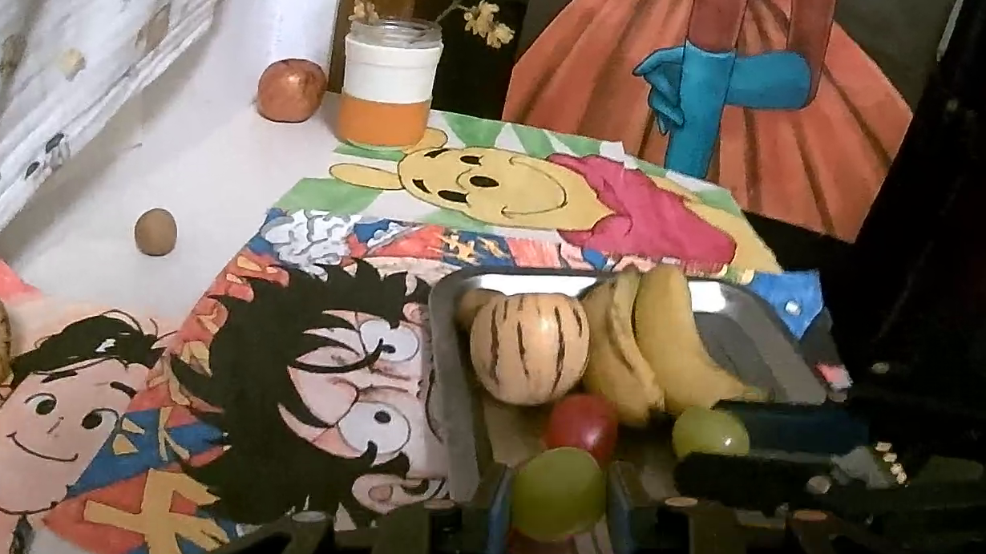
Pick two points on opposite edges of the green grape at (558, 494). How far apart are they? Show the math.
Physical size ≈ 2.5 cm
Edge pixels: (558, 447), (558, 540)
Apparent size = 540 - 447 = 93 px
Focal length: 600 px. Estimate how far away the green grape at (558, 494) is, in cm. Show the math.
Depth = focal length · physical size / apparent size = 600 · 2.5 / 93 = 16.1 cm
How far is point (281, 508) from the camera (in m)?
0.184
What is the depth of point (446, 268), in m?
0.337
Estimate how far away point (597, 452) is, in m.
0.226
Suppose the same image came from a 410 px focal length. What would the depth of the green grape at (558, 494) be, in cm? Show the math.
Depth = focal length · physical size / apparent size = 410 · 2.5 / 93 = 11.0 cm
